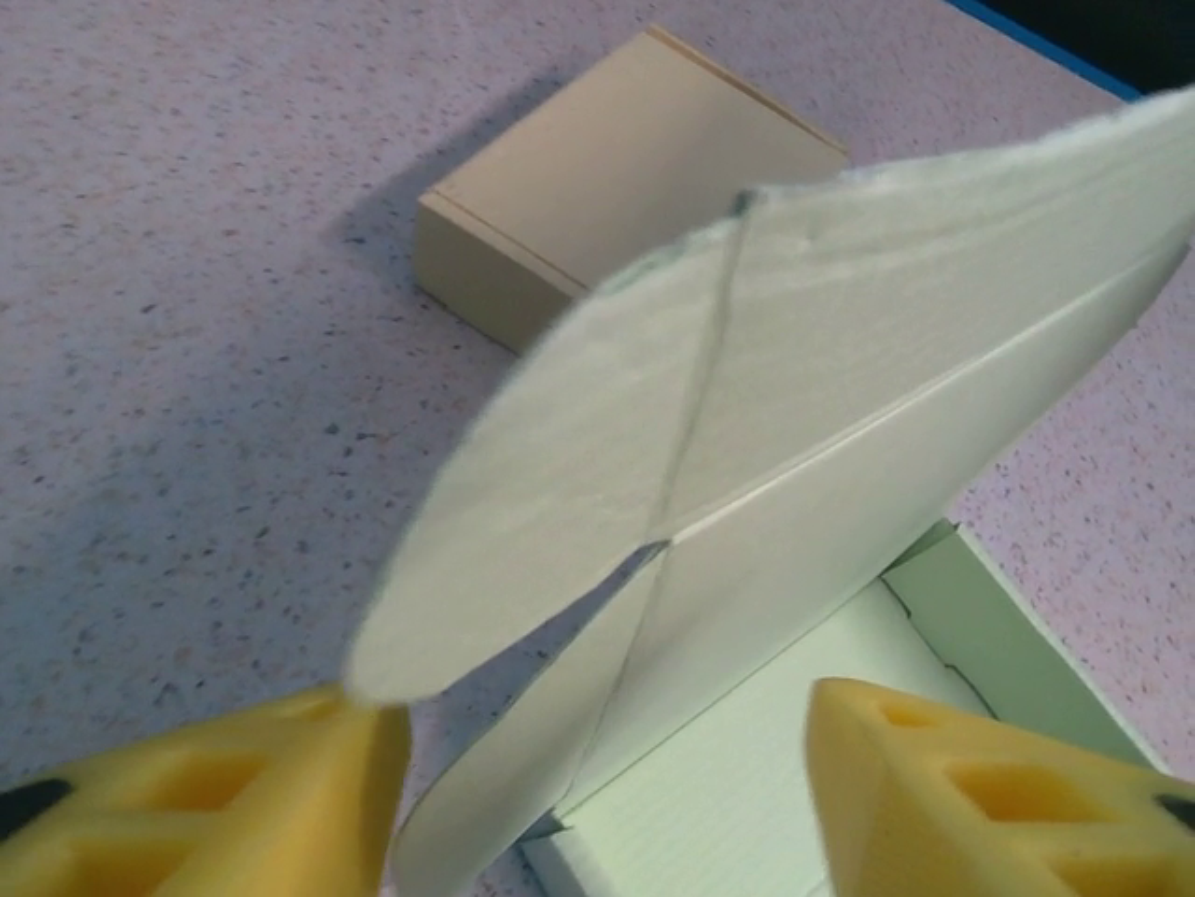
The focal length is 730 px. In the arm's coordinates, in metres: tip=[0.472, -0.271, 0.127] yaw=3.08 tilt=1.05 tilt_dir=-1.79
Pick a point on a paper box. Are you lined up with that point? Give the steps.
Paper box: pixel (723, 449)
Spot straight below the gripper: (596, 723)
Offset right in the picture ≈ 0.001 m
Offset up in the picture ≈ 0.016 m
Picture right, in the arm's axes = (cos(yaw), sin(yaw)) = (cos(3.08), sin(3.08)) = (-0.998, 0.062)
Picture up, in the arm's axes = (-sin(yaw), cos(yaw)) = (-0.062, -0.998)
Move = offset right · picture right + offset up · picture up = 0.001 · (-0.998, 0.062) + 0.016 · (-0.062, -0.998) = (-0.002, -0.016) m
Goal = tip + move = (0.472, -0.271) + (-0.002, -0.016) = (0.470, -0.287) m
Distance to move = √((-0.002)² + (-0.016)²) = 0.016 m
Lined up (within 0.02 m)? 0.016 < 0.02, so yes
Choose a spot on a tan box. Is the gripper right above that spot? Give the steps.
Tan box: pixel (641, 154)
Spot straight below the gripper: (596, 723)
Offset right in the picture ≈ 0.029 m
Offset up in the picture ≈ 0.205 m
Picture right, in the arm's axes = (cos(yaw), sin(yaw)) = (cos(3.08), sin(3.08)) = (-0.998, 0.062)
Picture up, in the arm's axes = (-sin(yaw), cos(yaw)) = (-0.062, -0.998)
Move = offset right · picture right + offset up · picture up = 0.029 · (-0.998, 0.062) + 0.205 · (-0.062, -0.998) = (-0.042, -0.203) m
Goal = tip + move = (0.472, -0.271) + (-0.042, -0.203) = (0.430, -0.474) m
Distance to move = √((-0.042)² + (-0.203)²) = 0.207 m
Lined up (within 0.02 m)? 0.207 ≥ 0.02, so no
